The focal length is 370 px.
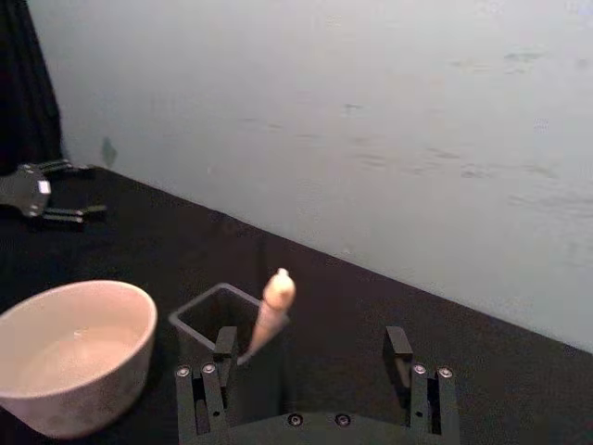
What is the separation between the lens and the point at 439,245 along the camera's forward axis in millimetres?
456

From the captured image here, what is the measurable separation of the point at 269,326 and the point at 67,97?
3.014 ft

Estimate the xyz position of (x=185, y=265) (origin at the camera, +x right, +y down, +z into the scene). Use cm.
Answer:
(-15.2, 6.0, 51.0)

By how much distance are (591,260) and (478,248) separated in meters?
0.105

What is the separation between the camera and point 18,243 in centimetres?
54.6

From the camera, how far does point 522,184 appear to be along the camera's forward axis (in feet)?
1.245

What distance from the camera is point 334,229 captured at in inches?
21.43

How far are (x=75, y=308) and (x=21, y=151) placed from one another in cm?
78.5

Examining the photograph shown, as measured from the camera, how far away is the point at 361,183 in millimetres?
491

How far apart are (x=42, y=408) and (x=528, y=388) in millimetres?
406

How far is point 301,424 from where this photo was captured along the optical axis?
0.322 feet

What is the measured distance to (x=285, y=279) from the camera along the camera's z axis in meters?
0.220

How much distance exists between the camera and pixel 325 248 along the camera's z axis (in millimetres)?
566

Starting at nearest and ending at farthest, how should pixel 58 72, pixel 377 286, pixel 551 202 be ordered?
pixel 551 202
pixel 377 286
pixel 58 72

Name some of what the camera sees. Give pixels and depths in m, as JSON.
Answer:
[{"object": "handle", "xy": [271, 311], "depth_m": 0.223}]

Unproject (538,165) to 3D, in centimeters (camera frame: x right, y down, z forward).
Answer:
(24.7, -5.8, 36.5)

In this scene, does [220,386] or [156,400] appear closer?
[220,386]

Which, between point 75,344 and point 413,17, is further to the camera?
point 413,17
